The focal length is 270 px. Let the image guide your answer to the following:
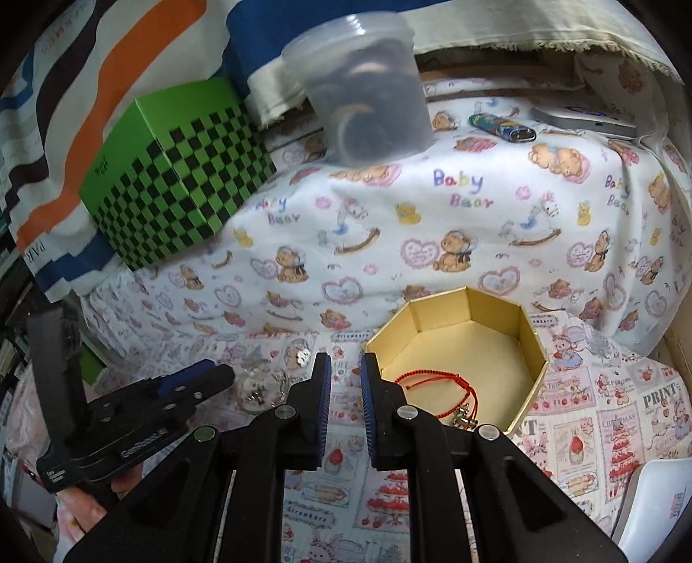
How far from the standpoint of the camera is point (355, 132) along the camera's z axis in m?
0.152

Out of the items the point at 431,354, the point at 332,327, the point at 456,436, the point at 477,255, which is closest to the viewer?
the point at 456,436

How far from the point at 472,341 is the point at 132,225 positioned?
1.063 ft

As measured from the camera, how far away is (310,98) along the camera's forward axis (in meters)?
0.148

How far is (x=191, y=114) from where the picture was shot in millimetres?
152

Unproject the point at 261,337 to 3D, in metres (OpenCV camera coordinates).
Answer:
(-0.097, 0.053, 0.293)

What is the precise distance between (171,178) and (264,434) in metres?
0.181

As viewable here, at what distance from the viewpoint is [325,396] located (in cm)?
9.0

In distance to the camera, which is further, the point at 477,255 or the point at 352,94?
the point at 477,255

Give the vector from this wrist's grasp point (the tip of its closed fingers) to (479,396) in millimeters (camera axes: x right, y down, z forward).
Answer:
(92, 36, 28)

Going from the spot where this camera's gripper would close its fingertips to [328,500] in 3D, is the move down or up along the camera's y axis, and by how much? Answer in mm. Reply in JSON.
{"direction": "down", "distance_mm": 106}

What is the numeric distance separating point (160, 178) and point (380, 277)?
0.625 feet

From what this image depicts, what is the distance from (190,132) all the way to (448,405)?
0.282 meters

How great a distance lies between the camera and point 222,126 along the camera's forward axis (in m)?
0.188

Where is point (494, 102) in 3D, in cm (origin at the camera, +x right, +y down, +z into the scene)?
(13.7, -17.4, 16.9)

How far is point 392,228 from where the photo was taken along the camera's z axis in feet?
0.584

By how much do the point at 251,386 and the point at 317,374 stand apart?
0.578 ft

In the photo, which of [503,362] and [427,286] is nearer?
[503,362]

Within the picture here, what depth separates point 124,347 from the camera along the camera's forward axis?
0.456m

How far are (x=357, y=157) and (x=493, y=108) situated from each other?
149mm

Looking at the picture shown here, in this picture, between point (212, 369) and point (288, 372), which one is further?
point (288, 372)

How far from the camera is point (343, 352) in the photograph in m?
0.239

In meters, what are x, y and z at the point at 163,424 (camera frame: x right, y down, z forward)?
(-0.105, 0.076, 0.111)

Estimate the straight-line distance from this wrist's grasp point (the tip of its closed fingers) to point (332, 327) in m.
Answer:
0.139

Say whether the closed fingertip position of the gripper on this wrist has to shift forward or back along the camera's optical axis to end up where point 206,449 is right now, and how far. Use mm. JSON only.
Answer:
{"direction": "back", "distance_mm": 72}

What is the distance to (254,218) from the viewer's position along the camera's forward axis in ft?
0.629

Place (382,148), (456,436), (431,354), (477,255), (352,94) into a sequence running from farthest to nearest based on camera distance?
(431,354) → (477,255) → (382,148) → (352,94) → (456,436)
